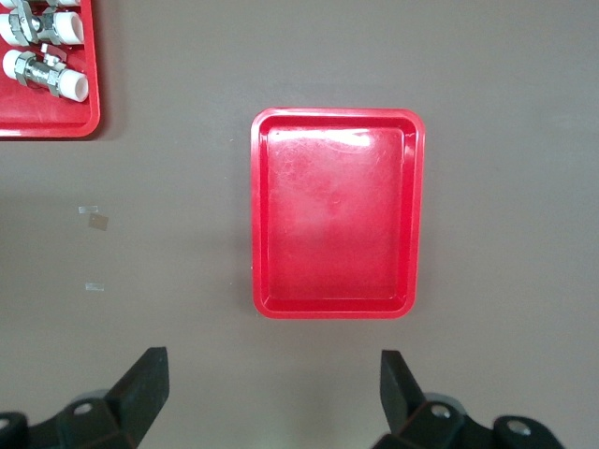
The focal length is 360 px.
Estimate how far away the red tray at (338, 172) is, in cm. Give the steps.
Actual span ≈ 32.9 cm
Edges: (337, 108), (337, 317)
Span in pixels = 317 - 108 = 209 px
Distance = focal length * actual span / span in pixels = 360 * 32.9 / 209 = 56.7 cm
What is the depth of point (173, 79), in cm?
55.9
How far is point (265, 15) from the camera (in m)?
0.55
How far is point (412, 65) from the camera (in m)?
0.56
